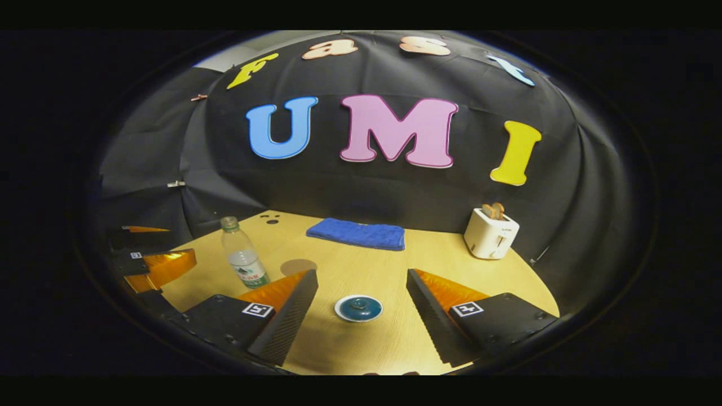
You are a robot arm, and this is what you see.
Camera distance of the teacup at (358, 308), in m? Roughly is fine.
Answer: 0.32m
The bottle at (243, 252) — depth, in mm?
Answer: 285mm
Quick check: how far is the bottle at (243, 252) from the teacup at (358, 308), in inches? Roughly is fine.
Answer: 10in
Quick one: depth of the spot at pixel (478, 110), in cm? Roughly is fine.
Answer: 39cm
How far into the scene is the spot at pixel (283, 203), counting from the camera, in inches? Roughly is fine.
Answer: 30in
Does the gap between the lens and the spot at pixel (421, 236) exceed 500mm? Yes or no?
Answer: yes
